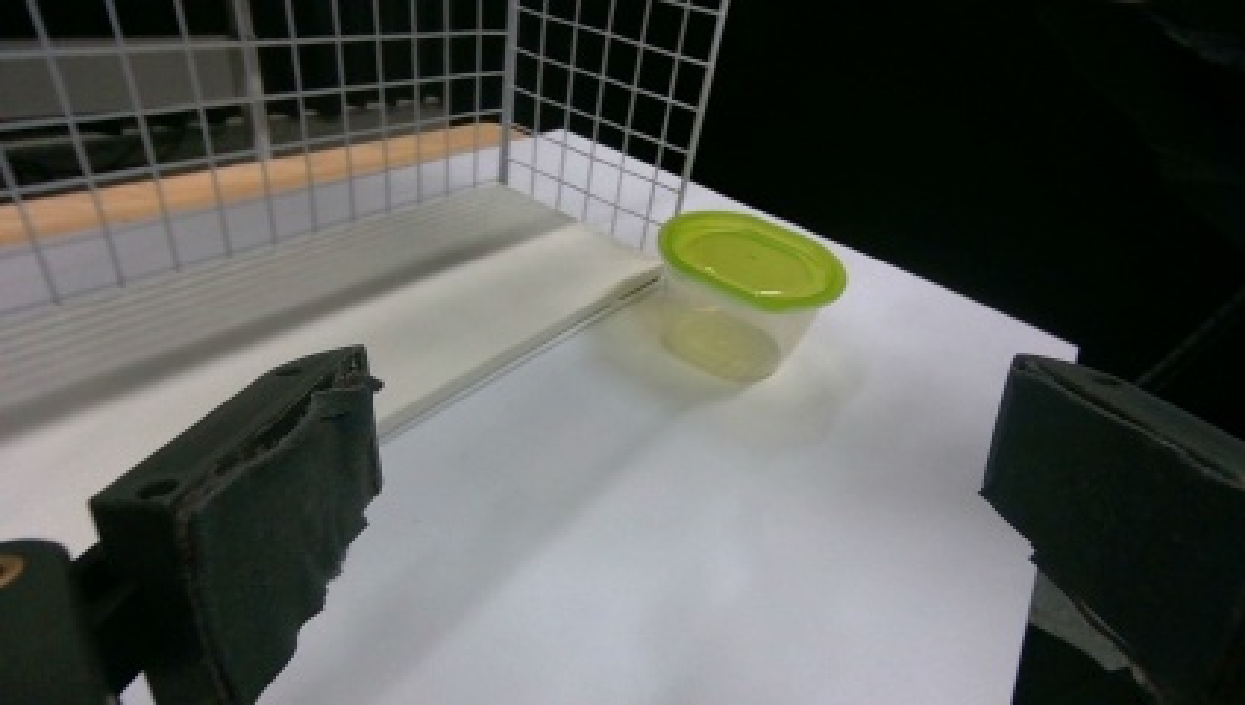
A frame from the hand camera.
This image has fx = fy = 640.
> open gripper how much for the green-lidded container near 753,277 (cm)? Number only.
8.0
> Give me the range from the camera to the green-lidded container near 753,277. (in cm) Number only.
33.8
